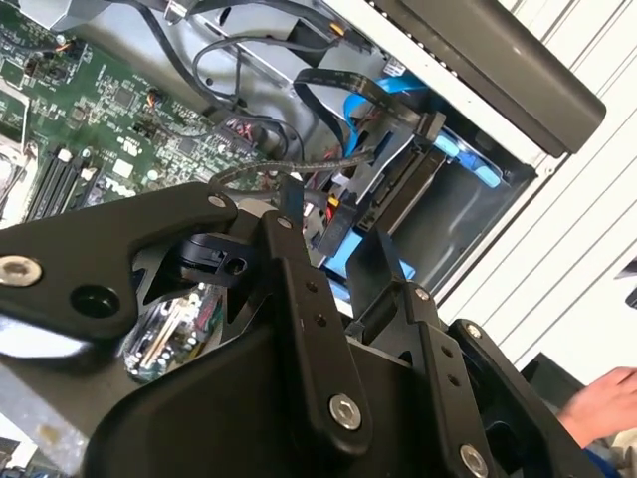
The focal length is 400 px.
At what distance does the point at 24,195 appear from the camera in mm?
328

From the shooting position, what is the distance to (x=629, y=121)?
36.7cm

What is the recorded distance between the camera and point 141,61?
31.2 centimetres

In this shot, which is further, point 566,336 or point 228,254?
point 566,336

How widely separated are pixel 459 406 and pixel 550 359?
68.4 centimetres

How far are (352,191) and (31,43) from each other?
264 mm

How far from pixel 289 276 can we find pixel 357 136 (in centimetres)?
17.6

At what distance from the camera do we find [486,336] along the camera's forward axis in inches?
4.78

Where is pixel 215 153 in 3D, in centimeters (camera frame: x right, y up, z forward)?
(-8.6, 7.0, 33.2)

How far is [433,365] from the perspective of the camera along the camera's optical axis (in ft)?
0.297

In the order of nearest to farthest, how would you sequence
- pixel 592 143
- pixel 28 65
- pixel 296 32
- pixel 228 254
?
pixel 228 254, pixel 296 32, pixel 28 65, pixel 592 143

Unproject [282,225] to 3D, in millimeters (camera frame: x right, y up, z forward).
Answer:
(-10, 3, 118)

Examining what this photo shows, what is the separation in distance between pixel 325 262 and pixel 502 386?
0.453 feet

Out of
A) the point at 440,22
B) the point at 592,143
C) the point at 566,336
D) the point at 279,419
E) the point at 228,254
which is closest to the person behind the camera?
the point at 279,419

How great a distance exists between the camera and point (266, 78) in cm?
32.4

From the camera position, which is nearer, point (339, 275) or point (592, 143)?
point (339, 275)

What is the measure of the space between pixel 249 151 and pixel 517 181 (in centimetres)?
20.8

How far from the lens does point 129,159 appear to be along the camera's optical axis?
32.8 cm

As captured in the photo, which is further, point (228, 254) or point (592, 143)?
point (592, 143)

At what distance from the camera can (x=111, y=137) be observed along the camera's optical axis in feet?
1.050

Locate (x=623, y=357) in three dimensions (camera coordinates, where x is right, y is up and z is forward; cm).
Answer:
(50.3, -19.7, 64.0)

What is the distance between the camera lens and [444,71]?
0.183 meters

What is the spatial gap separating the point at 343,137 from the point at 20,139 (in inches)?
10.40
